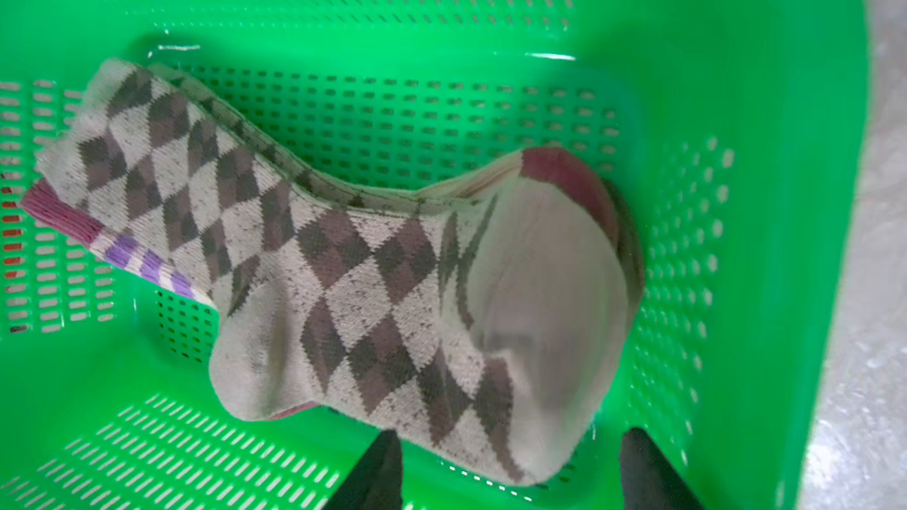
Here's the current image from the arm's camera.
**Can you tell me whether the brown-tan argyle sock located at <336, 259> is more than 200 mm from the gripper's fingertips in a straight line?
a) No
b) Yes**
a

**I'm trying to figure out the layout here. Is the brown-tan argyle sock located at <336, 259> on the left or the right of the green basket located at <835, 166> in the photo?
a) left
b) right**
a

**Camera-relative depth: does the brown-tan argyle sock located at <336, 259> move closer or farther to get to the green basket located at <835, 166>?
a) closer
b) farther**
a

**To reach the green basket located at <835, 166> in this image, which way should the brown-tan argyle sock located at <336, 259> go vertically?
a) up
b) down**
a

